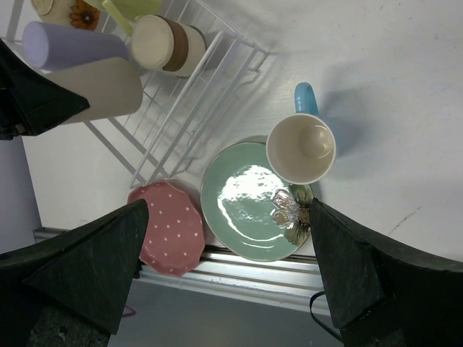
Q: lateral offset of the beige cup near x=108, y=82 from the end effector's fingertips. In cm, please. Looks like 17.6 cm left.
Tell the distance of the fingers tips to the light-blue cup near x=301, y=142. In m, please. Approximately 0.295 m.
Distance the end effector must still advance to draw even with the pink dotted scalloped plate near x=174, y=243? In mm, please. Still 169 mm.
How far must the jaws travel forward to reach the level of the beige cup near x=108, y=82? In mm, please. Around 266 mm to go.
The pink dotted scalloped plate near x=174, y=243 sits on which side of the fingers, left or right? Left, as far as I can tell.
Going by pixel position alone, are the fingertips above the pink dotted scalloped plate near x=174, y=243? Yes.
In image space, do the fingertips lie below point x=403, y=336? No.
